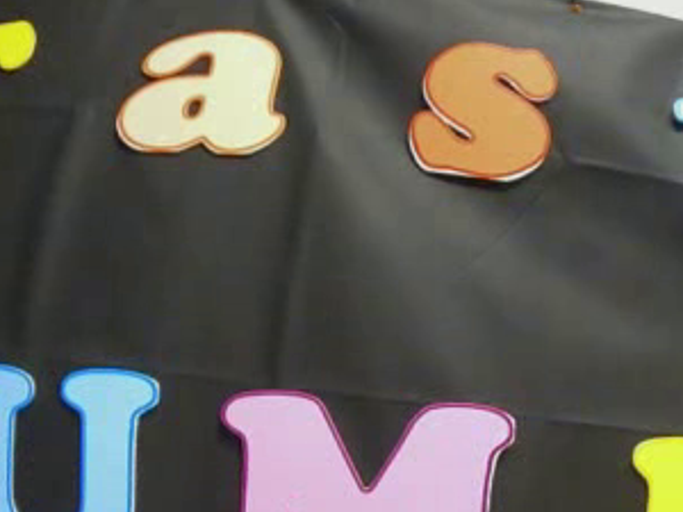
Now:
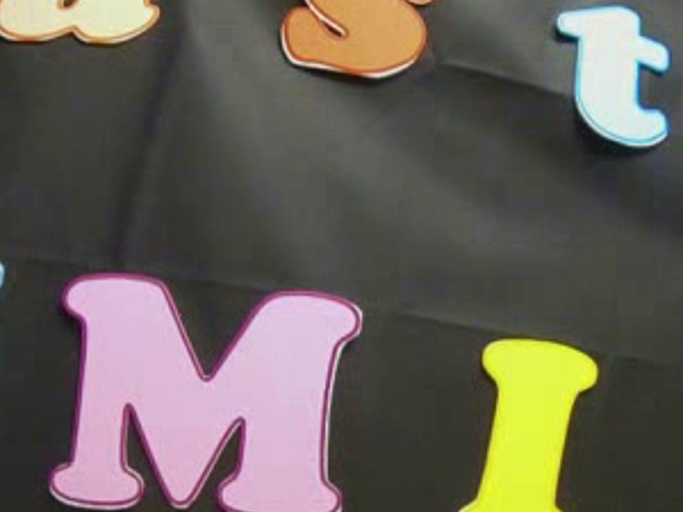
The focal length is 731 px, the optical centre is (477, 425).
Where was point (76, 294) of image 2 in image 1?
[234, 411]
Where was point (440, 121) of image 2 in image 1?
[572, 221]
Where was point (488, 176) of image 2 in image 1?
[626, 274]
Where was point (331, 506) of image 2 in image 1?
out of view
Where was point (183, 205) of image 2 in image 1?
[332, 320]
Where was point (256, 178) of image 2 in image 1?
[402, 289]
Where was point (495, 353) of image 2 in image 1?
[644, 453]
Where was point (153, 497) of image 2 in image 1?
out of view
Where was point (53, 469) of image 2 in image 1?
out of view
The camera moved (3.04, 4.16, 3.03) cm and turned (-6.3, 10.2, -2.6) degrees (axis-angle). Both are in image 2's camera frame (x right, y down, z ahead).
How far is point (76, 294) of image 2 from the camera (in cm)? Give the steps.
In image 1: (234, 411)
Lens distortion: too large to triangulate
Estimated depth ≈ 74.4 cm
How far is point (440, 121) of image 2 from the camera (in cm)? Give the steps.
In image 1: (572, 221)
Lens distortion: too large to triangulate
Estimated depth ≈ 88.5 cm
